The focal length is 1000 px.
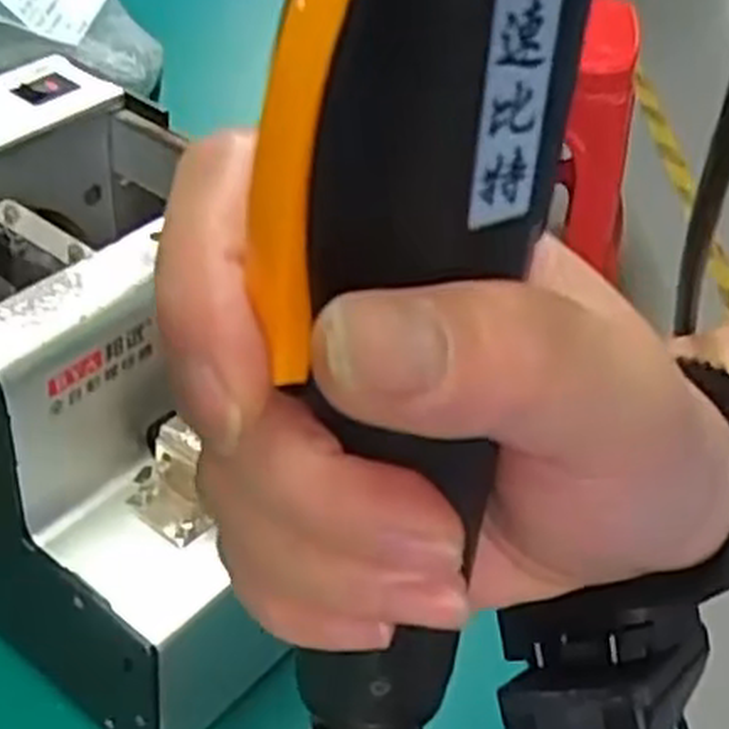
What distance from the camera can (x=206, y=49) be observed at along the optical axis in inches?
36.02

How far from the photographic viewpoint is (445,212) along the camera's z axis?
133 mm

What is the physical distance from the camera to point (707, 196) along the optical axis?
0.753 feet

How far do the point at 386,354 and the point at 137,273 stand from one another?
0.578 ft

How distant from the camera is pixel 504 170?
5.21 inches

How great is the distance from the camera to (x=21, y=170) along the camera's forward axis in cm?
33.1

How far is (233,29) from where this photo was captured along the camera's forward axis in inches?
35.55

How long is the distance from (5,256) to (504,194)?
0.266 metres

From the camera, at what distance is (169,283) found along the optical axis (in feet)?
0.458

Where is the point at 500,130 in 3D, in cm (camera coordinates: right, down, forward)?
(1.6, -2.8, 12.9)

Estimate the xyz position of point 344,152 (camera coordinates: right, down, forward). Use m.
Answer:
(-0.003, -0.026, 0.127)

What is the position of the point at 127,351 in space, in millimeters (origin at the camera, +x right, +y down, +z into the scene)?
(-68, -4, 280)

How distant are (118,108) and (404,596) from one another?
9.72 inches

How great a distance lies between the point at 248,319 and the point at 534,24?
5.0 cm

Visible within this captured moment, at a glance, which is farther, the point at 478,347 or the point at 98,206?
the point at 98,206

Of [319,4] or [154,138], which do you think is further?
[154,138]

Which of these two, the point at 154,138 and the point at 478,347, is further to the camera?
the point at 154,138

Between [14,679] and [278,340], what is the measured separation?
275 mm

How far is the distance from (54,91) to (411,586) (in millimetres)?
254

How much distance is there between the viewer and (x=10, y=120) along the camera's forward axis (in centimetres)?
33.0

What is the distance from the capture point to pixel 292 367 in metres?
0.141
